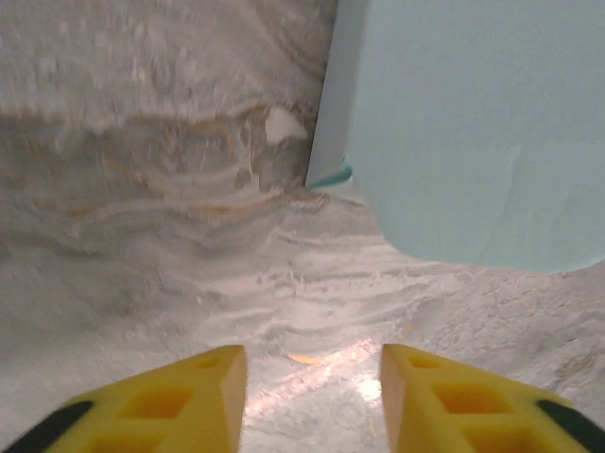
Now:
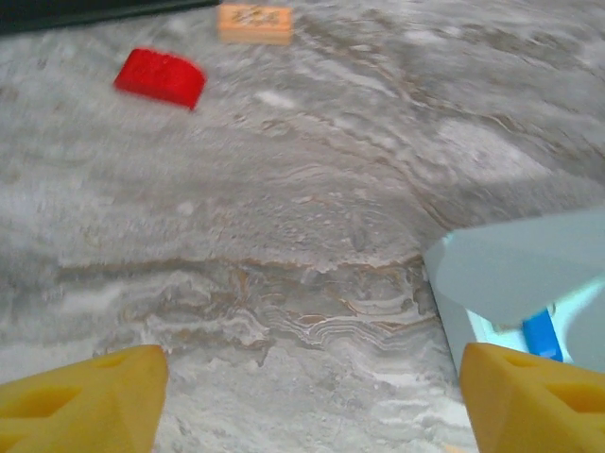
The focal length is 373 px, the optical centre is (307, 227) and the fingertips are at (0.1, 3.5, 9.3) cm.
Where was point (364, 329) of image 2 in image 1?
[177, 220]
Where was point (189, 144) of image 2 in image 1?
out of view
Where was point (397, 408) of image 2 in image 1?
[231, 322]
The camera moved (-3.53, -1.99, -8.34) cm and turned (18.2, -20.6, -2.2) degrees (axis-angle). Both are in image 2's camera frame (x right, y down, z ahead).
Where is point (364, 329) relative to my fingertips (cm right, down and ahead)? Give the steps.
Same point in image 1: (177, 220)
Lens distortion: small
Without the rotation = (177, 220) rotated by (-18.2, 20.6, 2.2) degrees = (313, 338)
Disparity in x = 313 - 364 = -51 px
Pixels from centre = 313 - 307 = 6 px
Depth = (focal length × move right - pixels from centre × move ahead) / disparity = (373 × (-3.53) - 6 × (-8.34)) / (-51) = (-1316.69 - (-50.04)) / (-51) = -1266.65 / (-51) = 24.8 cm
Right of the camera = (x - centre x) × depth / focal length = (364 - 307) × 24.8 / 373 = 3.8 cm
Down from the camera = (y - centre y) × depth / focal length = (329 - 227) × 24.8 / 373 = 6.8 cm
From the fingertips = (right, down, depth) - fingertips = (3.8, 6.8, 24.8) - (0.1, 3.5, 9.3) = (3.7, 3.3, 15.5) cm
Would closing now pinch that exact spot? no
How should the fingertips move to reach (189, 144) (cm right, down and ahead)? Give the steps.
Same point in image 1: out of view, so can't triangulate
Depth ≈ 27.7 cm
Right of the camera = (x - centre x) × depth / focal length = (189 - 307) × 27.7 / 373 = -8.8 cm
Down from the camera = (y - centre y) × depth / focal length = (144 - 227) × 27.7 / 373 = -6.2 cm
From the fingertips = (right, down, depth) - fingertips = (-8.8, -6.2, 27.7) - (0.1, 3.5, 9.3) = (-8.9, -9.7, 18.4) cm
Would closing now pinch that exact spot? no
